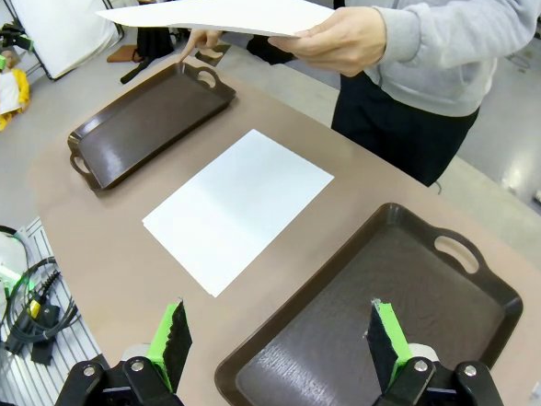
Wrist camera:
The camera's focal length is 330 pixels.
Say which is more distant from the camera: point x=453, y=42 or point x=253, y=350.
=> point x=253, y=350
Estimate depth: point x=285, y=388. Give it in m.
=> 0.397
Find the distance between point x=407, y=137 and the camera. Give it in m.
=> 0.738
